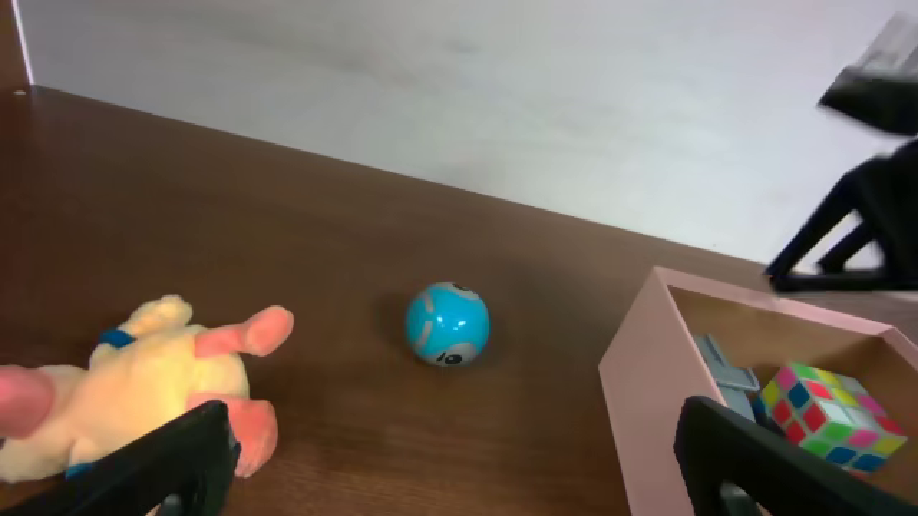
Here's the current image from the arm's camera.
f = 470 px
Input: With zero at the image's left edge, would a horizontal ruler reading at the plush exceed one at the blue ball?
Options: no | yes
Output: no
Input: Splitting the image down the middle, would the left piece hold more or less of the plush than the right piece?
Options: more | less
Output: more
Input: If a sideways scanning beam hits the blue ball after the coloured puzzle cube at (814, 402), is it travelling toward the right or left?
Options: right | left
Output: left
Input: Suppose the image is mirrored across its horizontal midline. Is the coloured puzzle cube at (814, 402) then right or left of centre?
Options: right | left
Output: right
